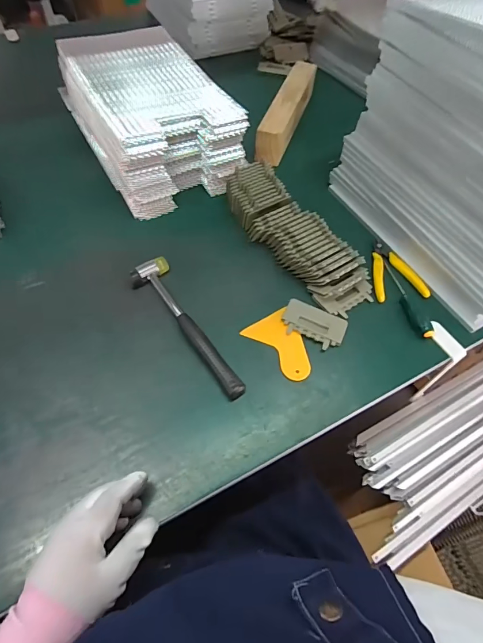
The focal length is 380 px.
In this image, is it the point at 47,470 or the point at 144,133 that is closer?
the point at 47,470

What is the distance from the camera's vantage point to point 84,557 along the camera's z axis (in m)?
0.312

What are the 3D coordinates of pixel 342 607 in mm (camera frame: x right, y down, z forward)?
(61, 173, 237)

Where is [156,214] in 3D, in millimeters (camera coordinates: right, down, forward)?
(-142, -180, 629)

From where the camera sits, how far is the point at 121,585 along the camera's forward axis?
0.324 metres

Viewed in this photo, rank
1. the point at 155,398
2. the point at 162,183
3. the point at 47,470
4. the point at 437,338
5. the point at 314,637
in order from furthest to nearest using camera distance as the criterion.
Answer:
the point at 162,183 → the point at 437,338 → the point at 155,398 → the point at 47,470 → the point at 314,637

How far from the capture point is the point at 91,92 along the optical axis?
0.584 metres

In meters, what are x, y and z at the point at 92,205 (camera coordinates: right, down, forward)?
(-0.257, -0.202, 0.646)

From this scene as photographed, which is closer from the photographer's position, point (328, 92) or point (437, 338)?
point (437, 338)

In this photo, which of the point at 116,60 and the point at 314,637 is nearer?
the point at 314,637

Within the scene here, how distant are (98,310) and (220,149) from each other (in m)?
0.317

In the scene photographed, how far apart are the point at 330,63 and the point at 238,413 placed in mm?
907

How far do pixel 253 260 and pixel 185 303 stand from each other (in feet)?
0.430

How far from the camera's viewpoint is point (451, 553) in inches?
27.18

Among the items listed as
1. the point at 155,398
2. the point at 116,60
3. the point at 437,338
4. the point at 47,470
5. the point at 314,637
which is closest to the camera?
the point at 314,637

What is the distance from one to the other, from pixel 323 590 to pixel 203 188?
0.598 meters

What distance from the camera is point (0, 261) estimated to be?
0.572 m

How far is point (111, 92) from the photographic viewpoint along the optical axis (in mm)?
588

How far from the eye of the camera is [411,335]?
0.528m

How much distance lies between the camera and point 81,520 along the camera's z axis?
333 mm

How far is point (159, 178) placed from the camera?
577 millimetres

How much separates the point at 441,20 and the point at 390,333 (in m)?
0.382

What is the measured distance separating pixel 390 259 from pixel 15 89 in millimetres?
1010
